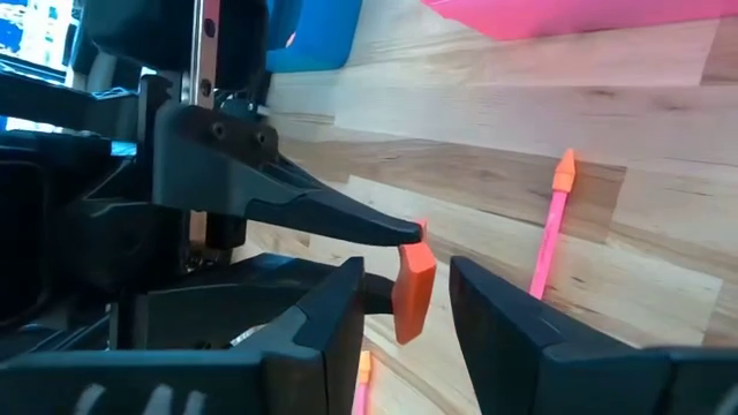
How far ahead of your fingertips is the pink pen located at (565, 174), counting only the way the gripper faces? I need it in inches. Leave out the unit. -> 4.5
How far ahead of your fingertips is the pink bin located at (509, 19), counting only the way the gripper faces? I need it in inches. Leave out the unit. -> 6.4
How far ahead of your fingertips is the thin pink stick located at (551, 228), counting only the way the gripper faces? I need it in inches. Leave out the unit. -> 4.2
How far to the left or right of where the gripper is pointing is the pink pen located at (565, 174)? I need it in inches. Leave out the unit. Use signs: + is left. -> -3.9
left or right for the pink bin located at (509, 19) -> right
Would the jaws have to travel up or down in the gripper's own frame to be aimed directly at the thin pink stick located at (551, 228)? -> down
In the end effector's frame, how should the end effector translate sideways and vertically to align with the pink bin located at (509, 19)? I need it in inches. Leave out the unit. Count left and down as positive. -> -2.8, -3.4
